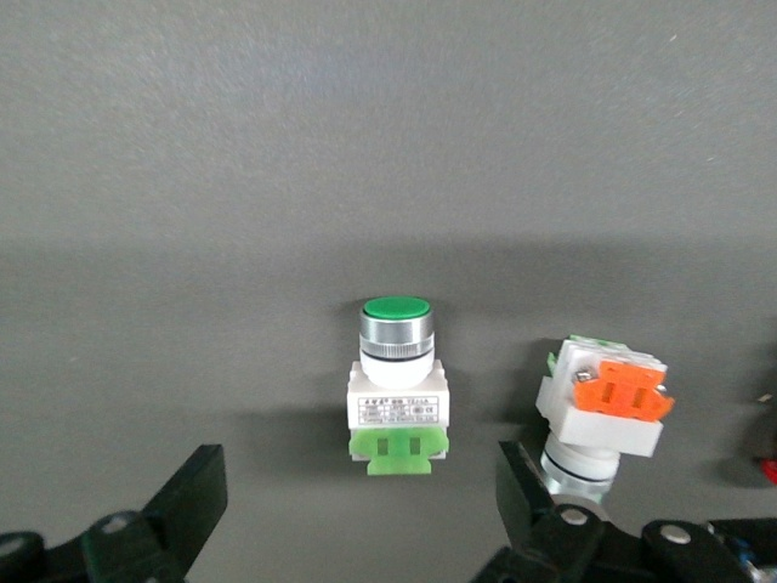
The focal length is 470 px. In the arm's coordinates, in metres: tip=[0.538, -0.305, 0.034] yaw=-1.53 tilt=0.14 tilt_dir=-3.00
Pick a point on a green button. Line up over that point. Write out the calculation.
Green button: pixel (392, 306)
Spot straight below the gripper: (363, 459)
Gap right in the image: about 0.012 m
Gap up in the image: about 0.055 m
Image right, in the arm's axes = (cos(yaw), sin(yaw)) = (cos(-1.53), sin(-1.53)) = (0.041, -0.999)
Image up, in the arm's axes = (-sin(yaw), cos(yaw)) = (0.999, 0.041)
Move = gap right * image right + gap up * image up = 0.012 * (0.041, -0.999) + 0.055 * (0.999, 0.041) = (0.055, -0.010) m
Target = tip + move = (0.538, -0.305) + (0.055, -0.010) = (0.593, -0.315) m
Distance to move = sqrt(0.055^2 + (-0.010)^2) = 0.056 m
Lined up to begin with (within 0.02 m)? 0.056 >= 0.02, so no
